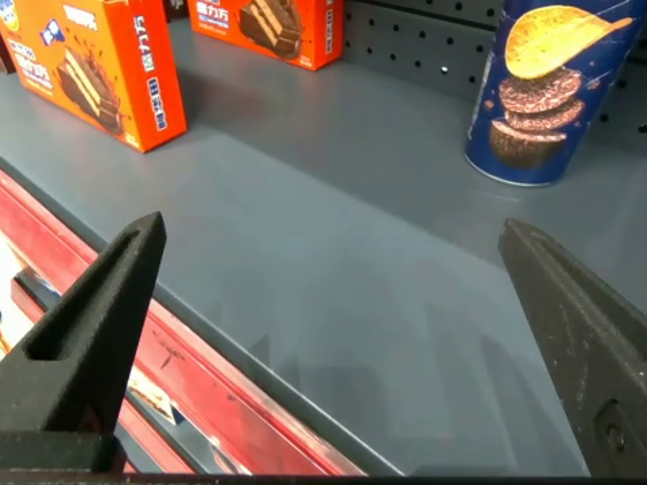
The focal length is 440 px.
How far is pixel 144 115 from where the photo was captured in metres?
0.30

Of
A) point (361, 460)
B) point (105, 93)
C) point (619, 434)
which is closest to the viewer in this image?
point (619, 434)

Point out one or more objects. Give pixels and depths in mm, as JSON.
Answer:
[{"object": "grey shelf", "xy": [320, 256], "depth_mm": 261}]

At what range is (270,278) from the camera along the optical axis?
0.818 feet

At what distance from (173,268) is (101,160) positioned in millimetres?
123

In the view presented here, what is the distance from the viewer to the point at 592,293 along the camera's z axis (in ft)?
0.32

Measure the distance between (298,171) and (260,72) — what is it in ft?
0.52

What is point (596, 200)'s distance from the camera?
303mm

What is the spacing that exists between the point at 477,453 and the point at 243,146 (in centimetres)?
24.9

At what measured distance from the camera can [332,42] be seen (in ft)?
1.39

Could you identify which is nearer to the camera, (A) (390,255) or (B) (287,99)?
(A) (390,255)

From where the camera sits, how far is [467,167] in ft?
1.06

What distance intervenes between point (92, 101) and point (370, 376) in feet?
0.91

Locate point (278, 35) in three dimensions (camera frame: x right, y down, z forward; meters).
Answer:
(-0.042, -0.197, 0.422)

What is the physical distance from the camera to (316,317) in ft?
0.76

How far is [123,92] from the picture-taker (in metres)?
0.29

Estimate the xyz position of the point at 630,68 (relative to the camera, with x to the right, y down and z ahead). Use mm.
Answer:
(206, -118, 308)
